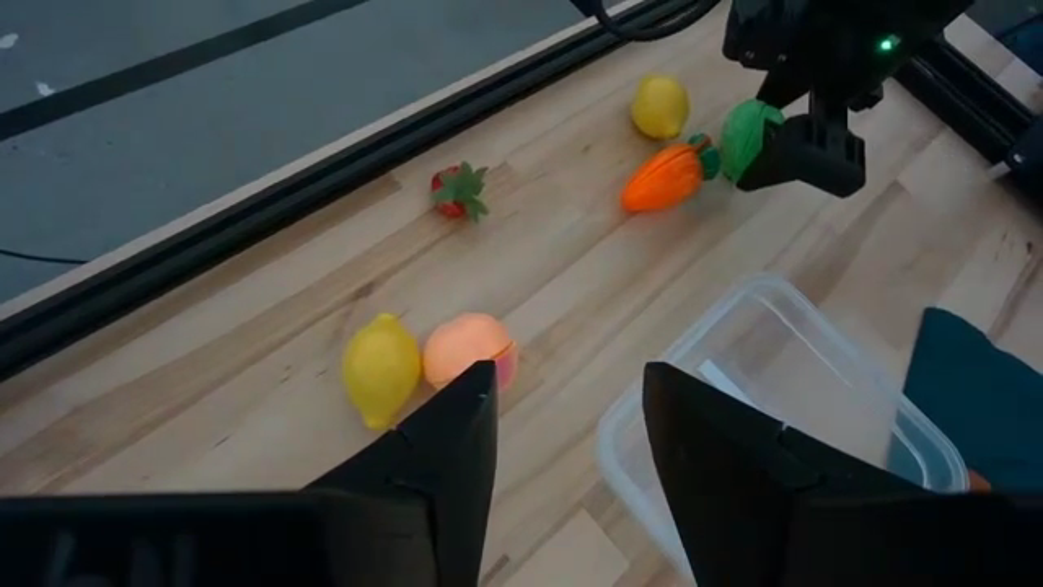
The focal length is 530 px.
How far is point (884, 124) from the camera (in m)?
0.509
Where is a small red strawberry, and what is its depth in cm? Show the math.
Position in the image: (458, 181)
Edges: (458, 165), (460, 217)
Size in the image = sqrt((460 - 458)^2 + (217 - 165)^2) = 52 px
Real size: about 3.5 cm
Depth = focal length * real size / size in the image = 530 * 3.5 / 52 = 35.7 cm
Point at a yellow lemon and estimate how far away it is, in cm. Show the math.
Position in the image: (657, 108)
Edges: (649, 136), (672, 77)
Size in the image = sqrt((672 - 649)^2 + (136 - 77)^2) = 63 px
Real size: about 4.8 cm
Depth = focal length * real size / size in the image = 530 * 4.8 / 63 = 40.4 cm
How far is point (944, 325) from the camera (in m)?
0.421
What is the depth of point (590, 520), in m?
0.308
